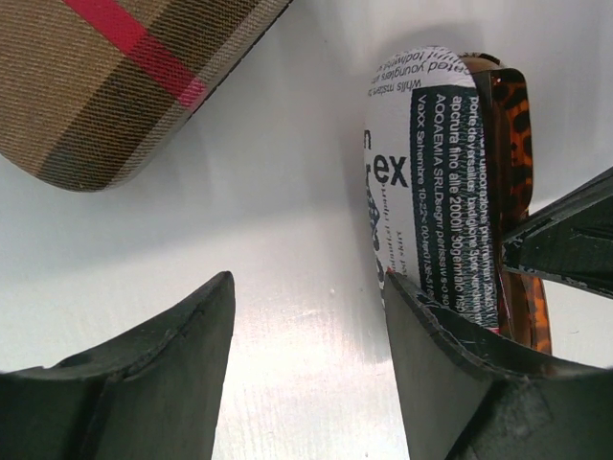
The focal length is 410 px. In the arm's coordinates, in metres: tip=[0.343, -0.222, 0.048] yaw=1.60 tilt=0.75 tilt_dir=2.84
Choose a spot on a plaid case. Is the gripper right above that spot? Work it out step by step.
Plaid case: pixel (86, 74)
Going straight down, the gripper lands at: (285, 257)
Offset right in the image: about -0.066 m
Offset up in the image: about 0.069 m
Image right, in the arm's axes = (cos(yaw), sin(yaw)) = (cos(1.60), sin(1.60)) = (-0.029, 1.000)
Image up, in the arm's axes = (-sin(yaw), cos(yaw)) = (-1.000, -0.029)
Move = offset right * image right + offset up * image up = -0.066 * (-0.029, 1.000) + 0.069 * (-1.000, -0.029) = (-0.067, -0.068) m
New position = tip + move = (0.343, -0.222) + (-0.067, -0.068) = (0.276, -0.290) m
Distance to move = sqrt((-0.067)^2 + (-0.068)^2) = 0.095 m
Lined up (within 0.02 m)? 0.095 >= 0.02, so no
